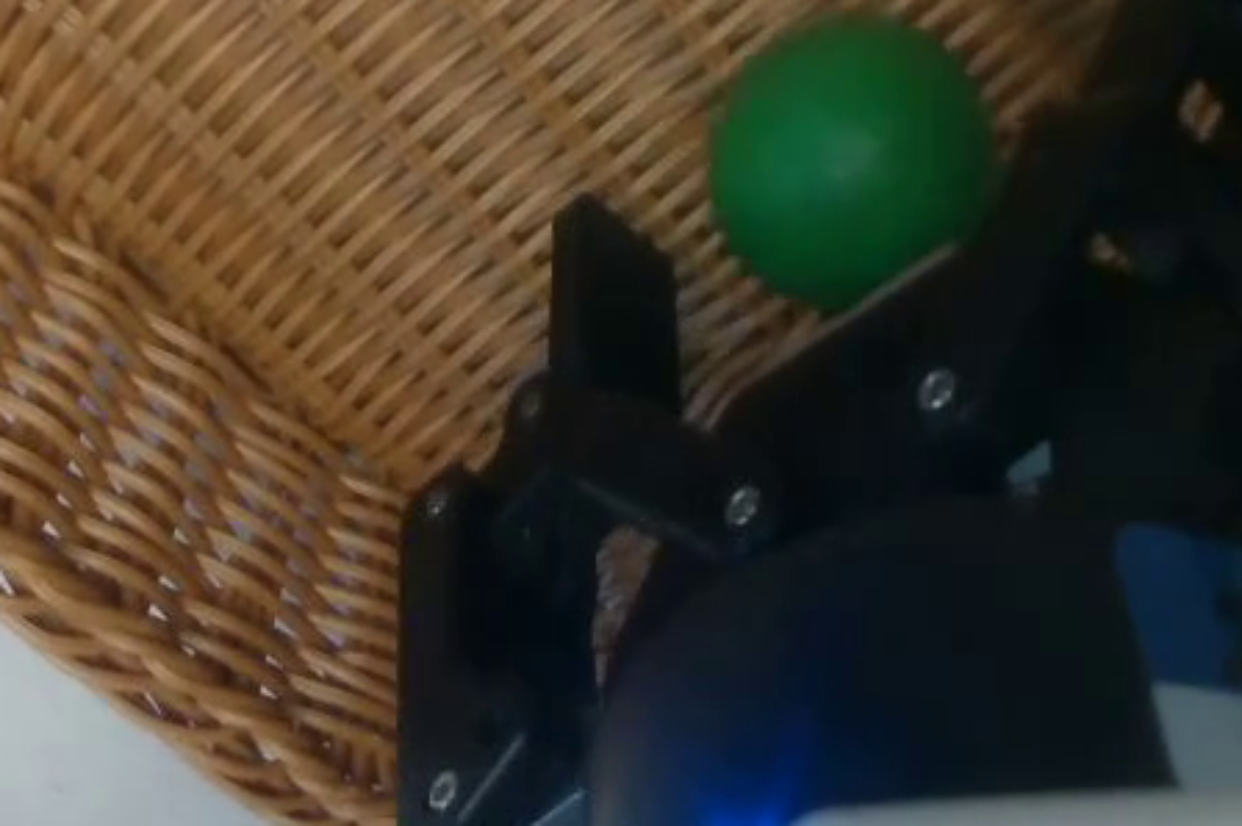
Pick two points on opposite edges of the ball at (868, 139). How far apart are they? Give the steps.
Real size: about 4.4 cm
Endpoints: (724, 230), (971, 76)
Size in the image = sqrt((971 - 724)^2 + (230 - 76)^2) = 291 px
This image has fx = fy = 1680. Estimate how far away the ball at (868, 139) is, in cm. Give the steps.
Depth = focal length * real size / size in the image = 1680 * 4.4 / 291 = 25.4 cm
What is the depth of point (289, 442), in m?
0.304
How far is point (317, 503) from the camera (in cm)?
30.2
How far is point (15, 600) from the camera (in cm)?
26.2
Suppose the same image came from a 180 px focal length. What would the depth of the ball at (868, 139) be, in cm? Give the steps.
Depth = focal length * real size / size in the image = 180 * 4.4 / 291 = 2.7 cm
